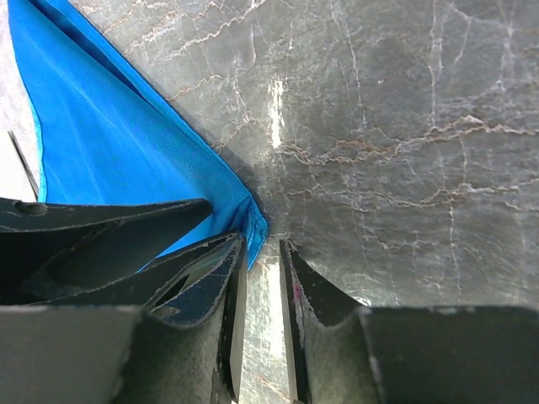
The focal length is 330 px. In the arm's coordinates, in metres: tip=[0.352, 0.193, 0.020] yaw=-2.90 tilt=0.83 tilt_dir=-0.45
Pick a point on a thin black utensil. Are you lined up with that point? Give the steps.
Thin black utensil: at (25, 167)
Where the gripper would land if it went straight down: (276, 241)
Offset right in the picture ≈ -0.389 m
Offset up in the picture ≈ -0.030 m, ignoring height (the point only appears above the landing spot because of the viewpoint)
Picture right, in the arm's axes = (cos(yaw), sin(yaw)) = (cos(-2.90), sin(-2.90)) = (-0.971, -0.239)
Picture up, in the arm's axes = (-sin(yaw), cos(yaw)) = (0.239, -0.971)
Move = offset right × picture right + offset up × picture up = -0.389 × (-0.971, -0.239) + (-0.030) × (0.239, -0.971) = (0.371, 0.122) m
Goal = tip + move = (0.352, 0.193) + (0.371, 0.122) = (0.723, 0.315) m
Length of the move = √(0.371² + 0.122²) = 0.391 m
Lined up (within 0.02 m)? 0.391 ≥ 0.02, so no
